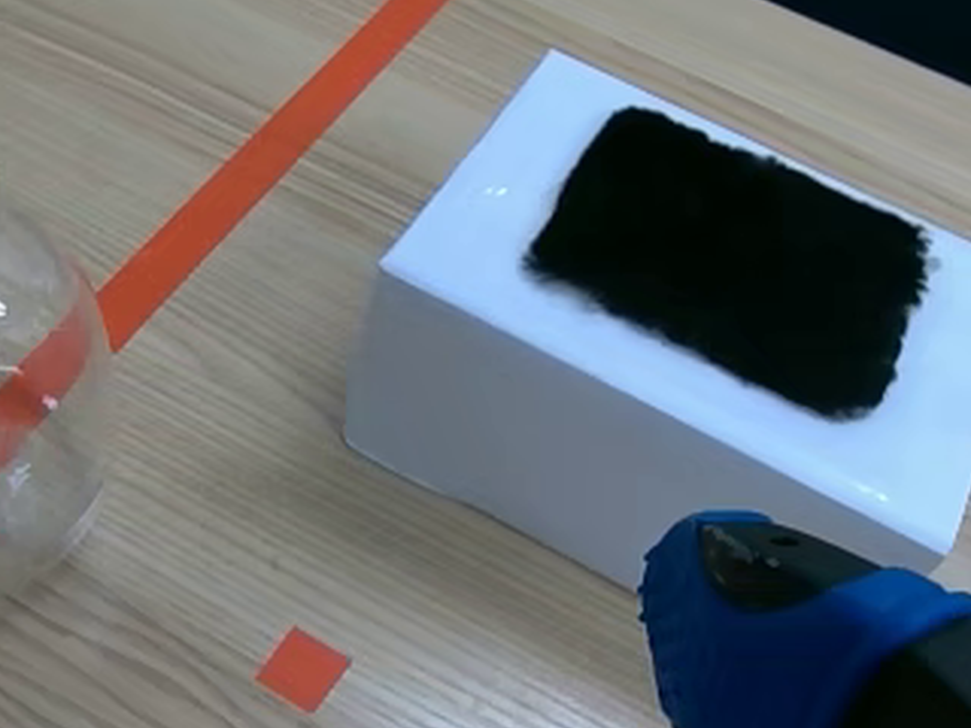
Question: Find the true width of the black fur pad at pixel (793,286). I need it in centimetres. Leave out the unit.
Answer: 9.7

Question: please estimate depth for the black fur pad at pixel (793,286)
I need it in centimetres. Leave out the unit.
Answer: 31.2

